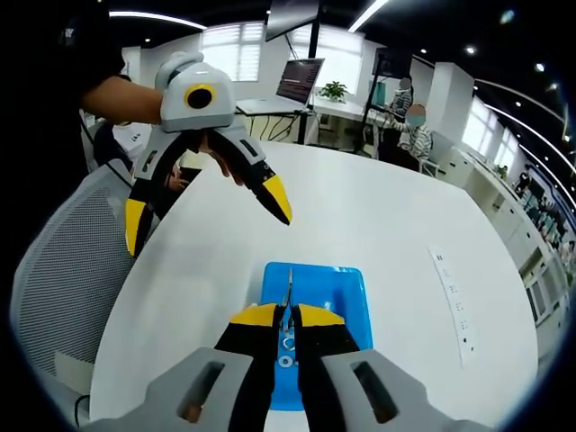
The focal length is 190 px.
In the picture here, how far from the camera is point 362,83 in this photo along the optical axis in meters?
2.981

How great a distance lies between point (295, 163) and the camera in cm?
55.3

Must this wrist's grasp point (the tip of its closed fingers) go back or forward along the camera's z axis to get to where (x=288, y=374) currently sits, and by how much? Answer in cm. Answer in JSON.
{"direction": "forward", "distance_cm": 3.9}

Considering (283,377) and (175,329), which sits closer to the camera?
(283,377)

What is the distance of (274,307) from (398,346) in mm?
227

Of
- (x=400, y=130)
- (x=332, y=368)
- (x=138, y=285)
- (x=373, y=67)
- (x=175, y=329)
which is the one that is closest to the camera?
(x=332, y=368)

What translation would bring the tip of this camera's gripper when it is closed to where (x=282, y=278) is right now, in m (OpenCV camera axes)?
(-0.013, 0.013, 0.110)

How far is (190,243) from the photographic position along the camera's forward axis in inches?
11.45

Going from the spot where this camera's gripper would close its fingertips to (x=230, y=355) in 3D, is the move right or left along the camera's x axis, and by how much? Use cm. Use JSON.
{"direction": "left", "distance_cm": 2.5}

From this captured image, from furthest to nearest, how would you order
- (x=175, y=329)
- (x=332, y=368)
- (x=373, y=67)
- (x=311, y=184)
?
1. (x=373, y=67)
2. (x=311, y=184)
3. (x=175, y=329)
4. (x=332, y=368)

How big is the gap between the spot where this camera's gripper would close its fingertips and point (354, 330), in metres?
0.125

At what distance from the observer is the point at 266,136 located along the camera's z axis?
9.758 ft

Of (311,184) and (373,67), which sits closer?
(311,184)

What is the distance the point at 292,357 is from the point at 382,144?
7.522 feet

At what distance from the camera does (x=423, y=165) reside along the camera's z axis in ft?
5.205

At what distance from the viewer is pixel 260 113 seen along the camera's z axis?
629 mm

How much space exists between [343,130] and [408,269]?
268.4cm

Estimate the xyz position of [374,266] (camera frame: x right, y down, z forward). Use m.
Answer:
(0.148, 0.081, 0.300)

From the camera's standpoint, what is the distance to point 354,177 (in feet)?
1.748

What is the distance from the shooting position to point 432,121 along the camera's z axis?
8.674ft

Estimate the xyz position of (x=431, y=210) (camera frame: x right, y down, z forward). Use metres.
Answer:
(0.440, -0.030, 0.469)

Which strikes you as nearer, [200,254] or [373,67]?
[200,254]

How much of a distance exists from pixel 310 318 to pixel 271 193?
0.406 ft

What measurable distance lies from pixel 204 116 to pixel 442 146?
217.9 cm

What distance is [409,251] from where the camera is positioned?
1.095 ft

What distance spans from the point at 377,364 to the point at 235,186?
16.95 inches

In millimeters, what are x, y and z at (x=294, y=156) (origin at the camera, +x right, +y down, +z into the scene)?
(17, -208, 595)
